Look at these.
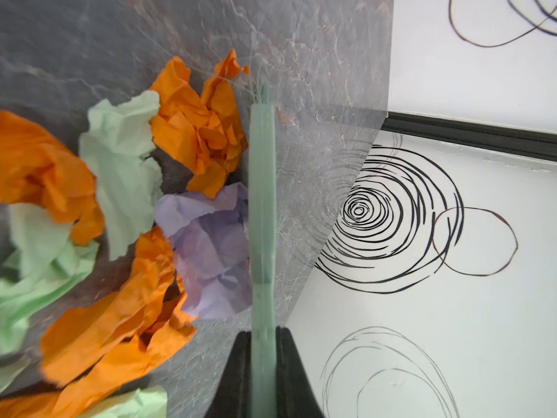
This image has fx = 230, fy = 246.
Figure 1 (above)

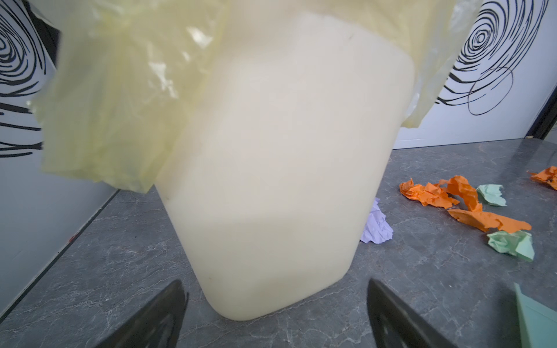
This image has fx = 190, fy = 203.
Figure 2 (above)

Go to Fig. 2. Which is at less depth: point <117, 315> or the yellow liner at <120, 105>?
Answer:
the yellow liner at <120, 105>
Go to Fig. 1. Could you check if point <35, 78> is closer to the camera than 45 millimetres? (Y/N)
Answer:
N
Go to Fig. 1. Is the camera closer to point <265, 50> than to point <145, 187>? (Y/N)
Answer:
N
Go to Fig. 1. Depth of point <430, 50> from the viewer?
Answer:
414 millimetres
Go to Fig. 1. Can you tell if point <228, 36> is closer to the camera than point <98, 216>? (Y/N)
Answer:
N
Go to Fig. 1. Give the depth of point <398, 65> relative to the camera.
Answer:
457 millimetres
